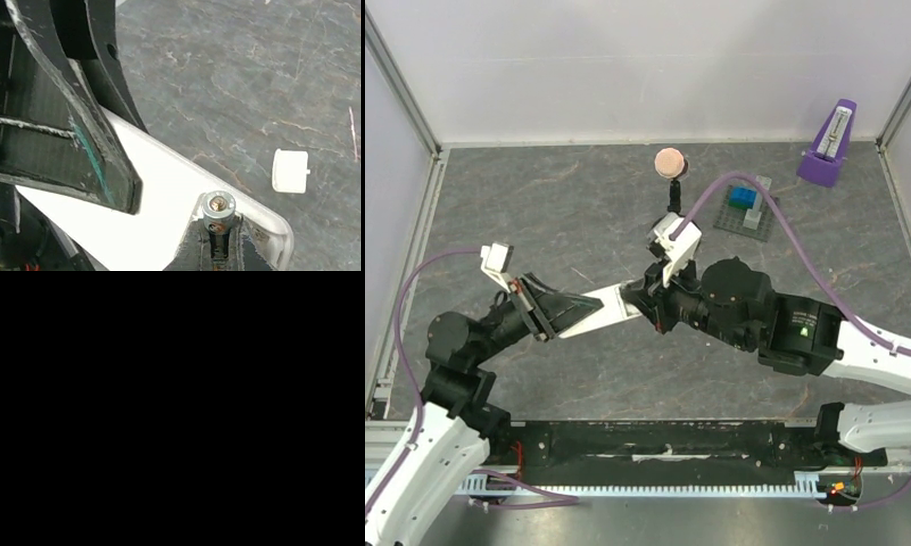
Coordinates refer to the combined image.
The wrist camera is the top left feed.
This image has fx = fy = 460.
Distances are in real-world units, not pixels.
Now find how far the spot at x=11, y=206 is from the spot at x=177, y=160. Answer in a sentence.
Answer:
That's roughly 30.6 cm.
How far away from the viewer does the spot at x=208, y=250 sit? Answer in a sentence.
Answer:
Its depth is about 11.3 cm.
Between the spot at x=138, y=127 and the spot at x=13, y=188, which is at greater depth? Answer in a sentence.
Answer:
That's the spot at x=13, y=188.
